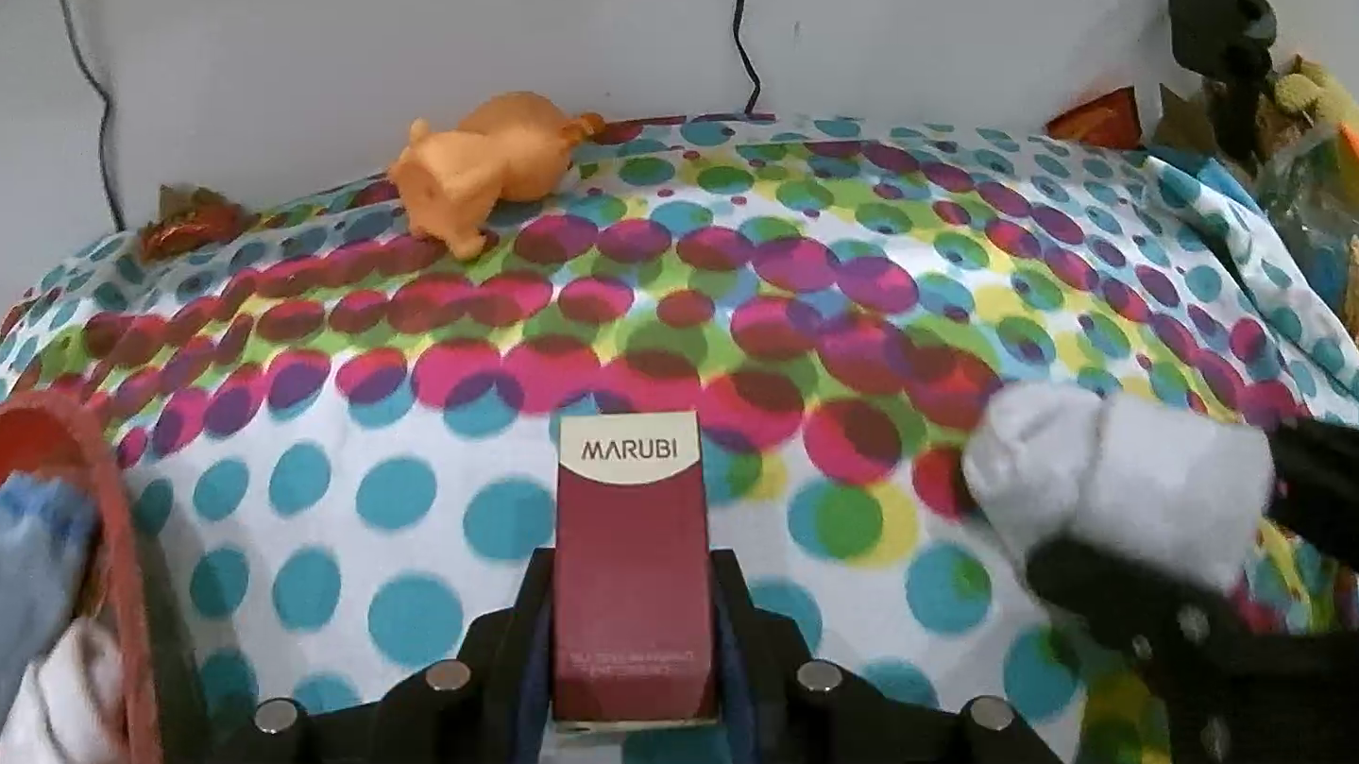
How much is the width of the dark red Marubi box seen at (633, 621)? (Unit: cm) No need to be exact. Approximately 3cm.
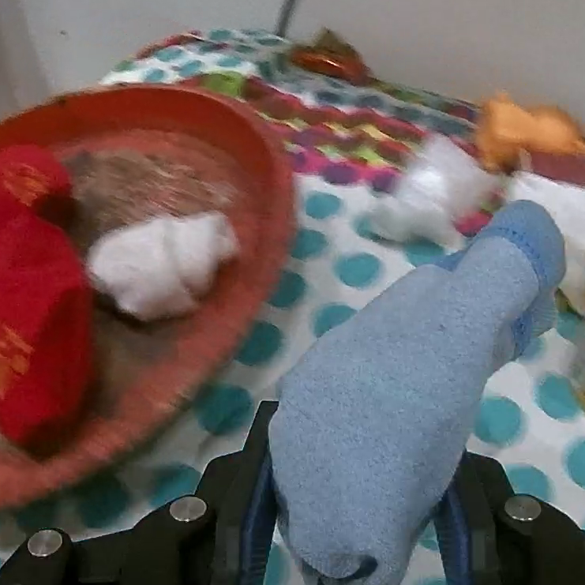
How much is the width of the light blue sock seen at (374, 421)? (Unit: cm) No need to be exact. Approximately 4cm.
